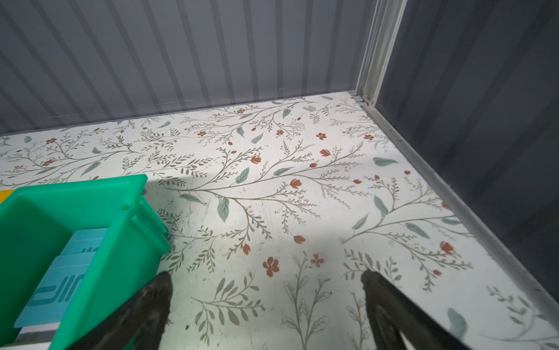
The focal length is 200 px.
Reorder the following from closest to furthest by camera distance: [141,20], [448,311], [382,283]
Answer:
[382,283] < [448,311] < [141,20]

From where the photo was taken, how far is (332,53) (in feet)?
1.350

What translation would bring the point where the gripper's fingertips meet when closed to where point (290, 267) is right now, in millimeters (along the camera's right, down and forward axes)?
(21, 38, 98)

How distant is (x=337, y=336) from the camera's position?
155mm

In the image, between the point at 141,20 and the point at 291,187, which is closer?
the point at 291,187

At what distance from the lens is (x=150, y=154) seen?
32.8 cm

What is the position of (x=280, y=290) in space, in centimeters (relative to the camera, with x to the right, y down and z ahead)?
(1.0, 10.2, 18.0)

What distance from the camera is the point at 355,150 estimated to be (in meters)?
0.297

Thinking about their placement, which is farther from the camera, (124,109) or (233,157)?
(124,109)

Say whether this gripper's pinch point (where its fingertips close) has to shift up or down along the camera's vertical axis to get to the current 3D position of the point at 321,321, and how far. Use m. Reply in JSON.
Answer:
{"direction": "down", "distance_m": 0.066}

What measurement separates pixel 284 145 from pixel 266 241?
15.7cm

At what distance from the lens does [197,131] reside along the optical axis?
0.364 m

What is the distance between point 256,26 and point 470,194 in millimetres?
414

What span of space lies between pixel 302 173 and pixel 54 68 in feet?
1.667

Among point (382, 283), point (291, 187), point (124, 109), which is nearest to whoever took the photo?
point (382, 283)

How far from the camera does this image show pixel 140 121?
0.403m

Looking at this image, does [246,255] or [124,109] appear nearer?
[246,255]

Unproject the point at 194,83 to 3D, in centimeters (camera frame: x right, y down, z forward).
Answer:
(-16.3, -17.7, 42.5)

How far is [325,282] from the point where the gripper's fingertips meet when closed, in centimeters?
11.2

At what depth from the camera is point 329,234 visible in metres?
0.212

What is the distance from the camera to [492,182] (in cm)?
22.6

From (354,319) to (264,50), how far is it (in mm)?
421

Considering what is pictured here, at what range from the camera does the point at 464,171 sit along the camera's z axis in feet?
0.837

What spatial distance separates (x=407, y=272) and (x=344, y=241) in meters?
0.058

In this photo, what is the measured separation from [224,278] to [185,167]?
174mm

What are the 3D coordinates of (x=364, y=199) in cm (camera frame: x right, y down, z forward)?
(11.6, 3.2, 23.9)

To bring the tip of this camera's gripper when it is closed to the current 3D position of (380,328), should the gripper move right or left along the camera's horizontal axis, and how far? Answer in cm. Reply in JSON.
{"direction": "right", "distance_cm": 4.8}
